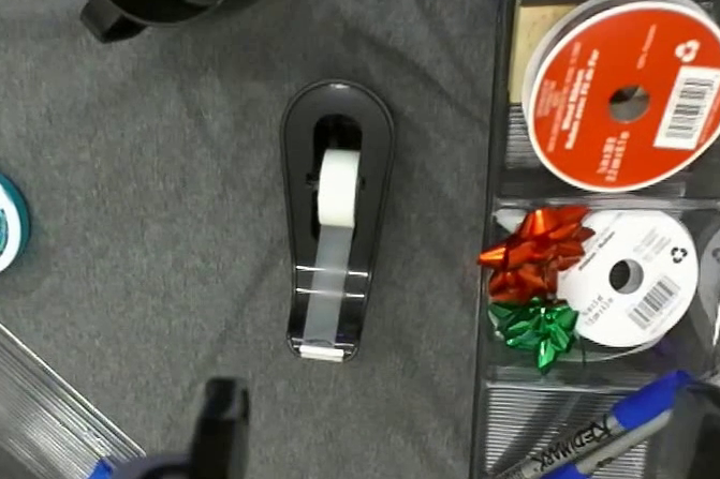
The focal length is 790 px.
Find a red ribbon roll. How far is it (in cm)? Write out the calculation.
Pixel: (623, 135)
Edges: (615, 2), (646, 186)
Apparent size = sqrt((646 - 615)^2 + (186 - 2)^2) = 187 px
Physical size ≈ 9.9 cm
Depth = focal length * physical size / apparent size = 790 * 9.9 / 187 = 41.8 cm
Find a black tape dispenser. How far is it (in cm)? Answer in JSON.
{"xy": [338, 220], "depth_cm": 43.9}
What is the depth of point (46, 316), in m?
0.57
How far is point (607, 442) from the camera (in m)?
0.49
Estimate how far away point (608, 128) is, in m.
0.41
